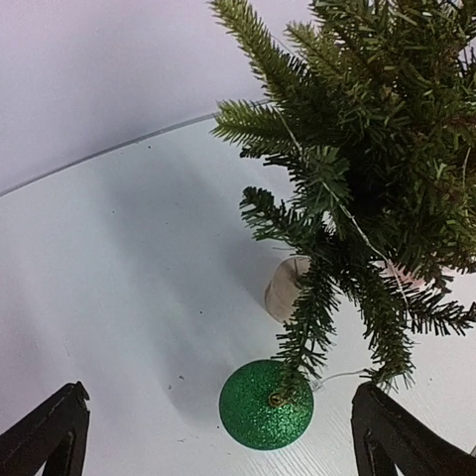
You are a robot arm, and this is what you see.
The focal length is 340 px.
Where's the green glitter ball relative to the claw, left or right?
Right, I think.
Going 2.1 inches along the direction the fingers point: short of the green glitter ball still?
yes
